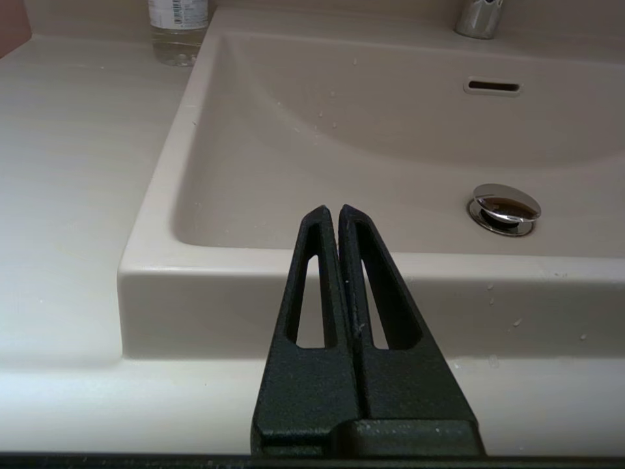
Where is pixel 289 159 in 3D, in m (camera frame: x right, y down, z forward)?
(-0.023, -0.072, 0.412)

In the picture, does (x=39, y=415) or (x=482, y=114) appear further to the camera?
(x=482, y=114)

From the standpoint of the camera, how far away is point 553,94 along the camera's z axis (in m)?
0.48

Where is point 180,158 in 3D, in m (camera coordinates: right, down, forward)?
(-0.071, -0.041, 0.224)

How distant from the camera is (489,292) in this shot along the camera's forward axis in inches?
7.10

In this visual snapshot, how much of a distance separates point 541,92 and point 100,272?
19.14 inches

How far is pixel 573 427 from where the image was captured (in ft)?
0.61

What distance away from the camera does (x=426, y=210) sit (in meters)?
0.43

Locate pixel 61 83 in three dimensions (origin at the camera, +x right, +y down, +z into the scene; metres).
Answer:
(-0.248, -0.149, 0.407)

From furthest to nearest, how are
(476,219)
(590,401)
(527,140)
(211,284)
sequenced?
(527,140) > (476,219) > (590,401) > (211,284)

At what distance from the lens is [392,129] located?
48.1cm

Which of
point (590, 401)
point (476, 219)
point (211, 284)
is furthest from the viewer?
point (476, 219)

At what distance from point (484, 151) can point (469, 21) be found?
15.3 centimetres

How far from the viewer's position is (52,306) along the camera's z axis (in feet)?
0.70

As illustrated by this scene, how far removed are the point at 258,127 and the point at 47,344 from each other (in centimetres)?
27.3

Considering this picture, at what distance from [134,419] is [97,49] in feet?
1.51

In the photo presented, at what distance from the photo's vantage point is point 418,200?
441 mm

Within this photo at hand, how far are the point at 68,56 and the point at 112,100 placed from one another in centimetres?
12.9

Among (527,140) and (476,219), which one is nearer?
(476,219)

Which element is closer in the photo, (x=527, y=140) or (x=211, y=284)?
(x=211, y=284)

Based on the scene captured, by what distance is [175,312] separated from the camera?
0.569ft

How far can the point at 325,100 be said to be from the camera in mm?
459

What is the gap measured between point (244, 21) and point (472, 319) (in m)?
0.41
